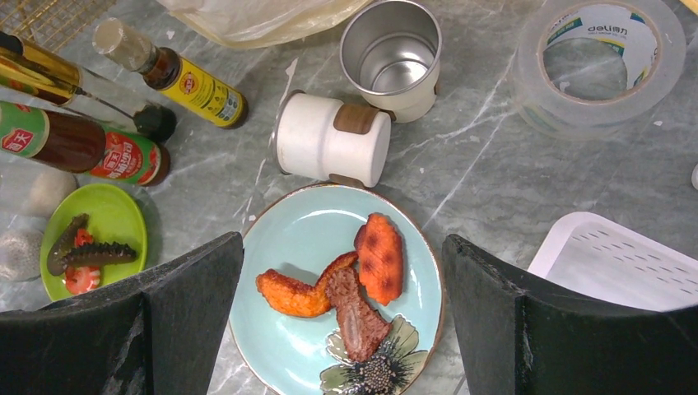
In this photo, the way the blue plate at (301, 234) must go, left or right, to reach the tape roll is right.
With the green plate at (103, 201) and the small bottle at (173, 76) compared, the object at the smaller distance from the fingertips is the small bottle.
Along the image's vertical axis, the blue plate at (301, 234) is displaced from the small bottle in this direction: down.
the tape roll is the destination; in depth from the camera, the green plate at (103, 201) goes closer
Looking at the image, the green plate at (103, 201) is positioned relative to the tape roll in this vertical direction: down.
